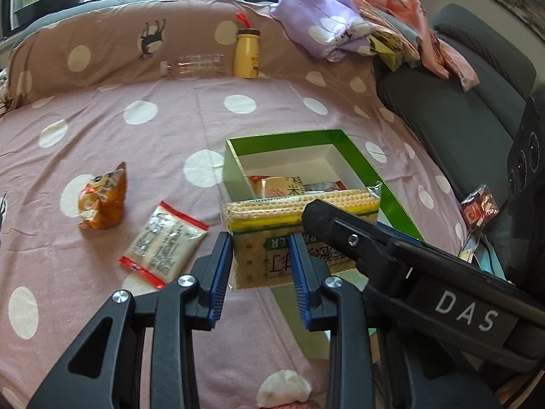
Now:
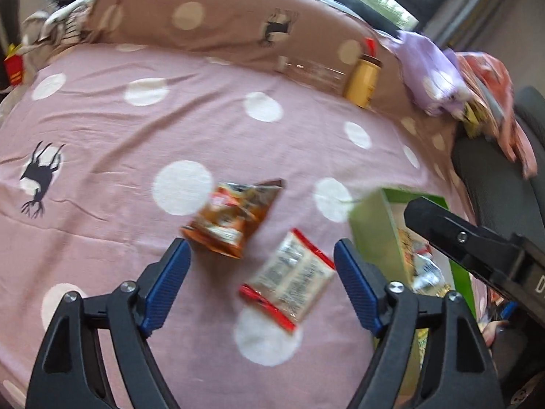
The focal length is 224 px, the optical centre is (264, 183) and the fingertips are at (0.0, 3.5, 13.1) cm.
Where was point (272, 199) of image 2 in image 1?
[122, 180]
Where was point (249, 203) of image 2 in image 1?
[104, 189]
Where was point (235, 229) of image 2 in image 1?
[93, 209]
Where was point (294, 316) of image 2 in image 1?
[166, 276]
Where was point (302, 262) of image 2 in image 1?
[167, 228]
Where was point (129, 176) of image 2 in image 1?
[46, 200]
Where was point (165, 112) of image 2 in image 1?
[64, 145]
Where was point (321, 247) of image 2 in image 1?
[191, 212]
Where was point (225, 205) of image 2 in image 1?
[85, 194]
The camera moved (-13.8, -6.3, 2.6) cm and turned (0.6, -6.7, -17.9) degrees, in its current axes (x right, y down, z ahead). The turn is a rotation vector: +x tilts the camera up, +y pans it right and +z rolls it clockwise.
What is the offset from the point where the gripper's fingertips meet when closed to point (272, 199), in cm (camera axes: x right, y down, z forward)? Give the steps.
Same point in image 1: (122, 180)
Lens distortion: too large to triangulate
Depth by eye ≈ 20.6 cm
Right of the camera = (x - centre x) × depth / focal length = (272 - 264) × 20.6 / 224 = 0.7 cm
Down from the camera = (y - centre y) × depth / focal length = (199 - 183) × 20.6 / 224 = 1.5 cm
Offset = (right, down, depth) - fingertips = (0.7, 1.5, 20.6) - (0.0, 3.5, 13.1) = (0.7, -2.0, 7.5) cm
Between the fingers? no
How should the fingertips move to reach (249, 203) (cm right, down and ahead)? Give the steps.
Same point in image 1: (104, 189)
Lens distortion: too large to triangulate
Depth by eye ≈ 19.9 cm
Right of the camera = (x - centre x) × depth / focal length = (249 - 264) × 19.9 / 224 = -1.3 cm
Down from the camera = (y - centre y) × depth / focal length = (203 - 183) × 19.9 / 224 = 1.8 cm
Offset = (right, down, depth) - fingertips = (-1.3, 1.8, 19.9) - (0.0, 3.5, 13.1) = (-1.3, -1.7, 6.8) cm
Between the fingers? no
